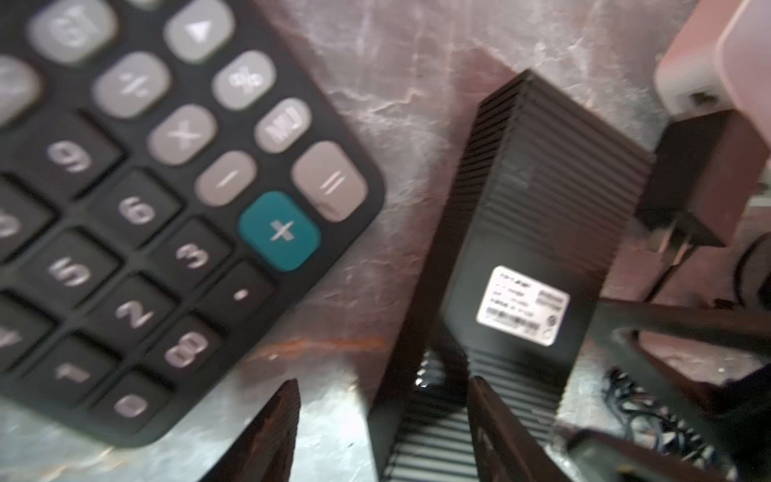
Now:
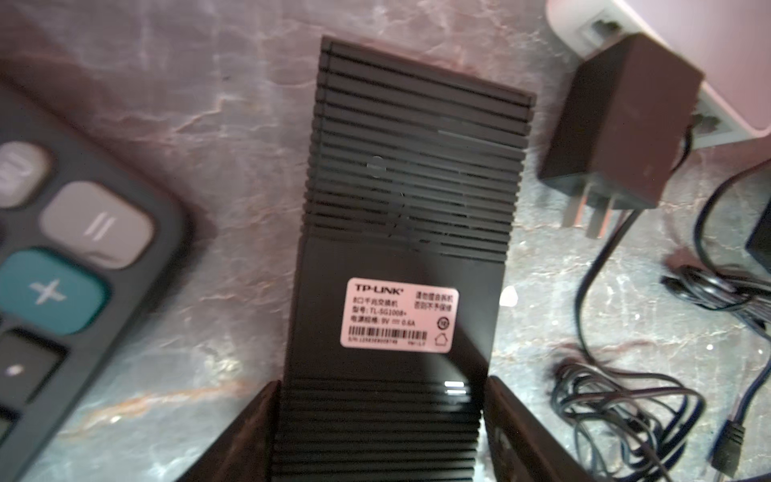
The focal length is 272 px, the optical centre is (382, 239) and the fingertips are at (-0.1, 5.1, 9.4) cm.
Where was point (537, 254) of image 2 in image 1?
[616, 270]
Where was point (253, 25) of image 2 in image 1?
[448, 36]
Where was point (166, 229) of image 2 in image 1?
[374, 195]
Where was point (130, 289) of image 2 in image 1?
[337, 241]
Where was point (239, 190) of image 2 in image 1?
[411, 173]
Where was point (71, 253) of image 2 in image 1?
[307, 201]
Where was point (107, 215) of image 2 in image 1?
[340, 174]
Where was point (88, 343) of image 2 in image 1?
[295, 282]
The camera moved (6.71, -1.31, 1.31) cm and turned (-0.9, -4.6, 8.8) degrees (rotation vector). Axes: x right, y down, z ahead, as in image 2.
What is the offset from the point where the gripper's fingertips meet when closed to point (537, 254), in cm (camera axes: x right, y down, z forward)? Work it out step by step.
Same point in image 1: (616, 270)
Lens distortion: small
Corrected for the turn = (616, 270) rotated by (0.9, 4.6, -8.8) degrees = (659, 227)
Parallax in x = 659 − 537 = 122 px
Pixels from centre = 659 − 382 = 277 px
Depth = (focal length × move right − pixels from centre × move ahead) ÷ parallax = (272 × 6.71 − 277 × 1.31) ÷ 122 = (1825.12 − 362.87) ÷ 122 = 1462.25 ÷ 122 = 12.0 cm
Right of the camera = (x − centre x) × depth ÷ focal length = (537 − 382) × 12.0 ÷ 272 = 6.8 cm
Down from the camera = (y − centre y) × depth ÷ focal length = (254 − 239) × 12.0 ÷ 272 = 0.7 cm
From the fingertips = (right, down, depth) − fingertips = (6.8, 0.7, 12.0) − (-0.1, 5.1, 9.4) = (6.9, -4.4, 2.6) cm
Between the fingers? no
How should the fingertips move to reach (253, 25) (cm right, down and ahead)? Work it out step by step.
Same point in image 1: (448, 36)
Lens distortion: small
Corrected for the turn = (448, 36) rotated by (0.9, 4.6, -8.8) degrees = (439, 16)
Parallax in x = 439 − 253 = 186 px
Pixels from centre = 439 − 382 = 57 px
Depth = (focal length × move right − pixels from centre × move ahead) ÷ parallax = (272 × 6.71 − 57 × 1.31) ÷ 186 = (1825.12 − 74.67) ÷ 186 = 1750.45 ÷ 186 = 9.4 cm
Right of the camera ≈ -4.5 cm
Down from the camera ≈ -7.0 cm
From the fingertips = (right, down, depth) − fingertips = (-4.5, -7.0, 9.4) − (-0.1, 5.1, 9.4) = (-4.4, -12.1, 0.0) cm
Between the fingers? no
